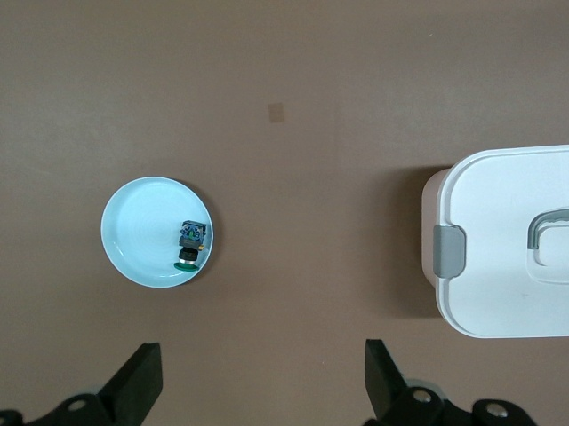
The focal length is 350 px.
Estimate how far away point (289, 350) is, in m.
0.601
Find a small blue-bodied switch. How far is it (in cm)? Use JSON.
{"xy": [188, 244], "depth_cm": 54.8}
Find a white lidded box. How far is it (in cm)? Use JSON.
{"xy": [506, 239], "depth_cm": 41.1}
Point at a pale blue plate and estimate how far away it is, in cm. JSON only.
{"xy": [134, 235], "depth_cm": 57.4}
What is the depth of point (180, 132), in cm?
55.4
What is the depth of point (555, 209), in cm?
40.7
